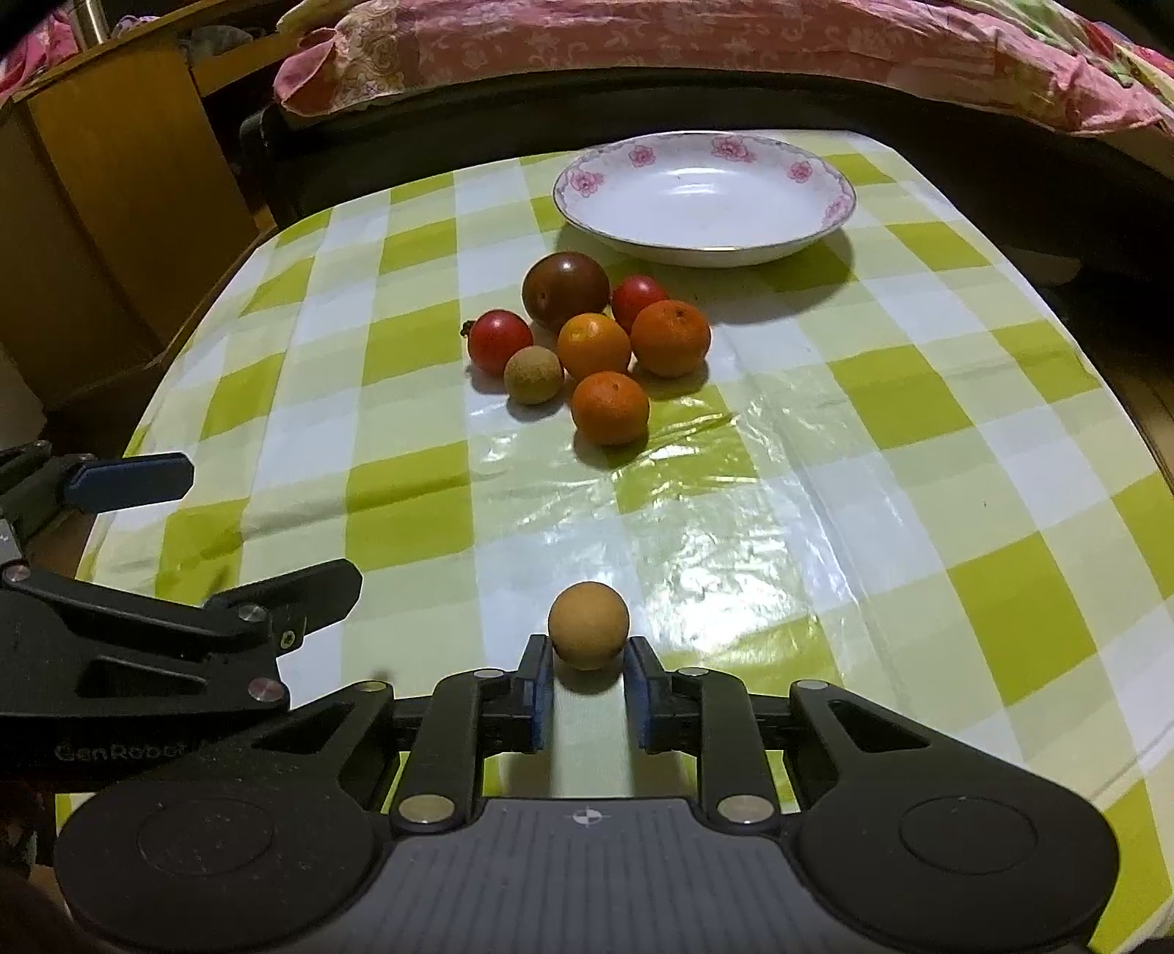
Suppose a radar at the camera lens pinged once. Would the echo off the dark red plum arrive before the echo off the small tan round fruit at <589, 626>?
no
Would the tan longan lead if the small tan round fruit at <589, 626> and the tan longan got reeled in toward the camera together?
no
